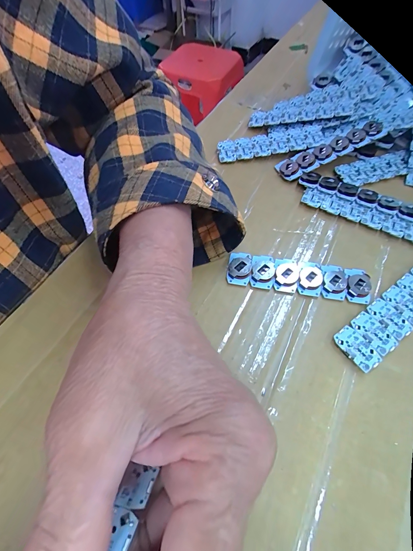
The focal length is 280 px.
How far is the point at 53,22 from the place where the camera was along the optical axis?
0.163 m

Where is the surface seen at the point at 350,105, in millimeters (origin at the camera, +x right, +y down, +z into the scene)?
(154, -183, 296)

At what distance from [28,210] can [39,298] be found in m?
0.066

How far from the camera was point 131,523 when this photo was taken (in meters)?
0.103

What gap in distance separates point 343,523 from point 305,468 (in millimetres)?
28

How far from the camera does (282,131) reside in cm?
29.8

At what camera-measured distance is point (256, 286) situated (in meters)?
0.214

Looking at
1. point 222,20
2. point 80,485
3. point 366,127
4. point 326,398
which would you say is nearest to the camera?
point 80,485

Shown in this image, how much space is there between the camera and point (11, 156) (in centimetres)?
17.5

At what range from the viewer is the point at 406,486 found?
152 mm

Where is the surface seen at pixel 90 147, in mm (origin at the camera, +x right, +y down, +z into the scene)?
(-93, -103, 221)

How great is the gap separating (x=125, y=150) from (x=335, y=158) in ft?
0.675

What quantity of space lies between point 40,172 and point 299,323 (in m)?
0.204

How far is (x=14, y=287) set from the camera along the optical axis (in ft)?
0.641

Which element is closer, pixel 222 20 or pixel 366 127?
pixel 366 127

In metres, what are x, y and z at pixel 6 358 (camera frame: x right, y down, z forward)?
(-0.136, 0.056, 0.188)

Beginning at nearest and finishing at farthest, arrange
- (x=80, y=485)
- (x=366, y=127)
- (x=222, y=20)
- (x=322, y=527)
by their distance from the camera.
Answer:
(x=80, y=485) < (x=322, y=527) < (x=366, y=127) < (x=222, y=20)

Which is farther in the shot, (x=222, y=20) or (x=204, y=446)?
(x=222, y=20)

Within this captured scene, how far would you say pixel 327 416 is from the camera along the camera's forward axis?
0.555ft

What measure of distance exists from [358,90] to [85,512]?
0.402 metres

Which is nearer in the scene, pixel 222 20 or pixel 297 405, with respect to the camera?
pixel 297 405

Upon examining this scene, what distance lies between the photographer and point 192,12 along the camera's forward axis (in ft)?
5.115

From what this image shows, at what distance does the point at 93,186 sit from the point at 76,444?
6.87 inches
